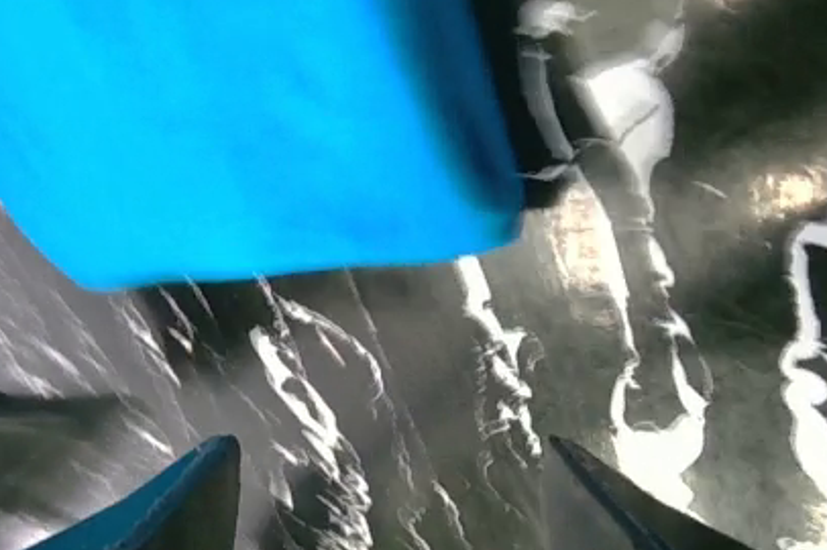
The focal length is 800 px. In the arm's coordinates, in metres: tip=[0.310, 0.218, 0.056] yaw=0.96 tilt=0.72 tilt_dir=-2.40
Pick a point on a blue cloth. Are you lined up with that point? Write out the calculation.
Blue cloth: at (206, 68)
Where the gripper would land if it went straight down: (531, 329)
Gap right in the image: about -0.074 m
Gap up in the image: about 0.047 m
Image right, in the arm's axes = (cos(yaw), sin(yaw)) = (cos(0.96), sin(0.96)) = (0.574, 0.819)
Image up, in the arm's axes = (-sin(yaw), cos(yaw)) = (-0.819, 0.574)
Move = gap right * image right + gap up * image up = -0.074 * (0.574, 0.819) + 0.047 * (-0.819, 0.574) = (-0.081, -0.034) m
Goal = tip + move = (0.310, 0.218) + (-0.081, -0.034) = (0.229, 0.184) m
Length of the move = sqrt((-0.081)^2 + (-0.034)^2) = 0.088 m
Lined up (within 0.02 m)? 0.088 >= 0.02, so no
